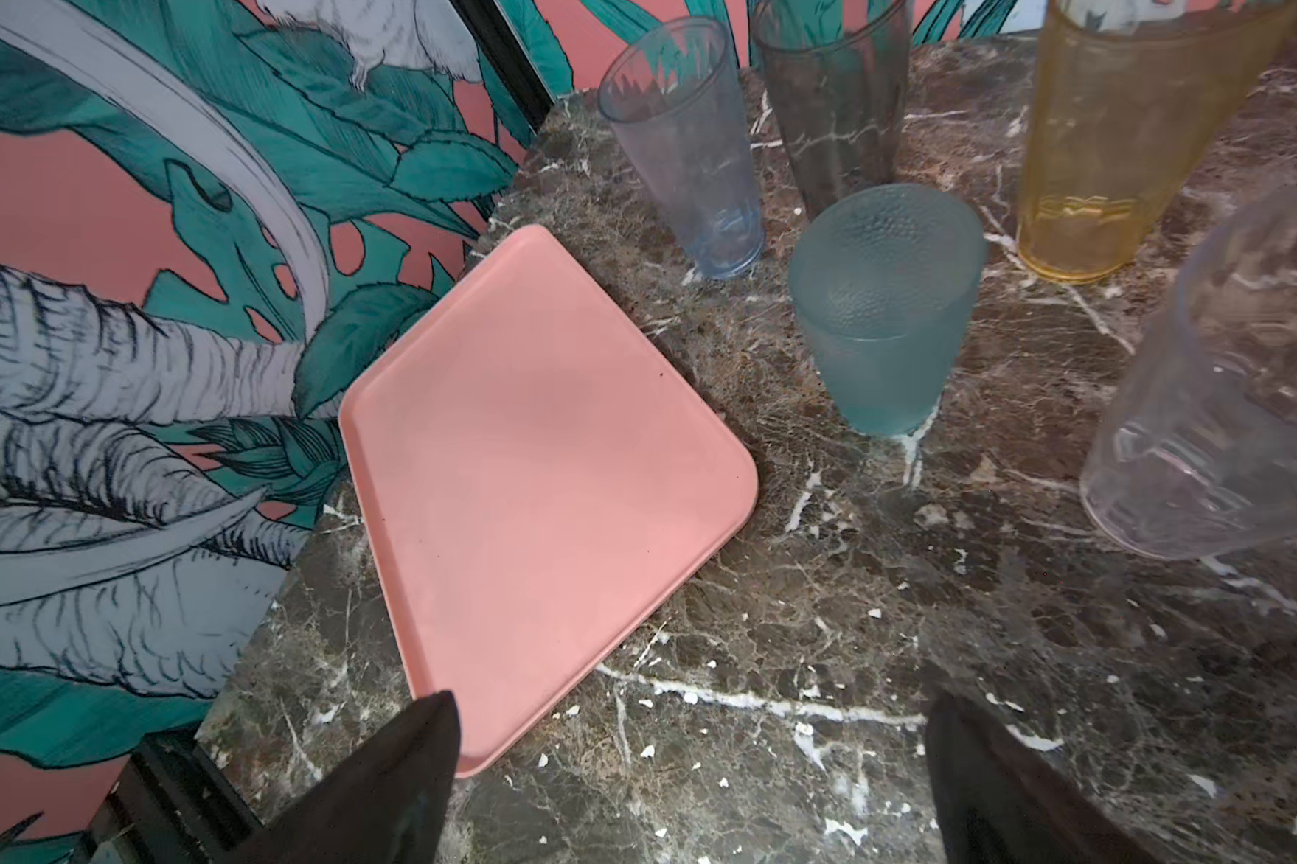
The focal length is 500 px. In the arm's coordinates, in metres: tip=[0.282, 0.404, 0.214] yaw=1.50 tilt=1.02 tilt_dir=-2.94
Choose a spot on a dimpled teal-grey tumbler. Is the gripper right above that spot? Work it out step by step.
Dimpled teal-grey tumbler: pixel (888, 257)
Where the gripper would land: (835, 723)
Gap right in the picture ≈ 0.063 m
Gap up in the picture ≈ 0.165 m
Picture right, in the arm's axes = (cos(yaw), sin(yaw)) = (cos(1.50), sin(1.50)) = (0.071, 0.997)
Picture up, in the arm's axes = (-sin(yaw), cos(yaw)) = (-0.997, 0.071)
Move = gap right · picture right + gap up · picture up = 0.063 · (0.071, 0.997) + 0.165 · (-0.997, 0.071) = (-0.160, 0.075) m
Goal = tip + move = (0.282, 0.404) + (-0.160, 0.075) = (0.122, 0.479) m
Distance to move = √((-0.160)² + 0.075²) = 0.177 m
Lined up (within 0.02 m)? 0.177 ≥ 0.02, so no
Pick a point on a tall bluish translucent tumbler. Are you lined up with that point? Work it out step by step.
Tall bluish translucent tumbler: pixel (706, 161)
Where the gripper would land: (835, 723)
Gap right in the picture ≈ -0.019 m
Gap up in the picture ≈ 0.279 m
Picture right, in the arm's axes = (cos(yaw), sin(yaw)) = (cos(1.50), sin(1.50)) = (0.071, 0.997)
Picture up, in the arm's axes = (-sin(yaw), cos(yaw)) = (-0.997, 0.071)
Move = gap right · picture right + gap up · picture up = -0.019 · (0.071, 0.997) + 0.279 · (-0.997, 0.071) = (-0.280, 0.001) m
Goal = tip + move = (0.282, 0.404) + (-0.280, 0.001) = (0.002, 0.405) m
Distance to move = √((-0.280)² + 0.001²) = 0.280 m
Lined up (within 0.02 m)? 0.280 ≥ 0.02, so no
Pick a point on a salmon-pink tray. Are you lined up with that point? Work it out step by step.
Salmon-pink tray: pixel (554, 478)
Where the gripper would land: (835, 723)
Gap right in the picture ≈ -0.185 m
Gap up in the picture ≈ 0.155 m
Picture right, in the arm's axes = (cos(yaw), sin(yaw)) = (cos(1.50), sin(1.50)) = (0.071, 0.997)
Picture up, in the arm's axes = (-sin(yaw), cos(yaw)) = (-0.997, 0.071)
Move = gap right · picture right + gap up · picture up = -0.185 · (0.071, 0.997) + 0.155 · (-0.997, 0.071) = (-0.168, -0.173) m
Goal = tip + move = (0.282, 0.404) + (-0.168, -0.173) = (0.114, 0.231) m
Distance to move = √((-0.168)² + (-0.173)²) = 0.241 m
Lined up (within 0.02 m)? 0.241 ≥ 0.02, so no
